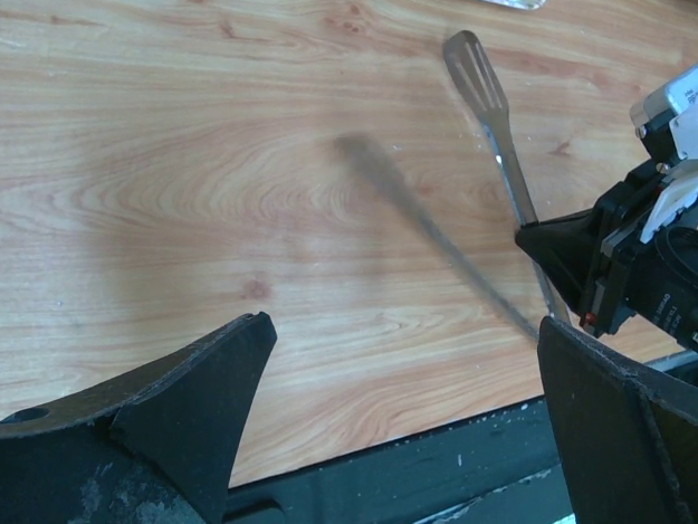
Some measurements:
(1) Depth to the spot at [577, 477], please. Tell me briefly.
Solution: About 108 mm from the camera.
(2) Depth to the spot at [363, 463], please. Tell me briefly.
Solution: About 323 mm from the camera.
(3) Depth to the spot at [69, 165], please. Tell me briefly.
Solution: About 243 mm from the camera.
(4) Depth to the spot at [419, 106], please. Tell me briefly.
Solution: About 317 mm from the camera.
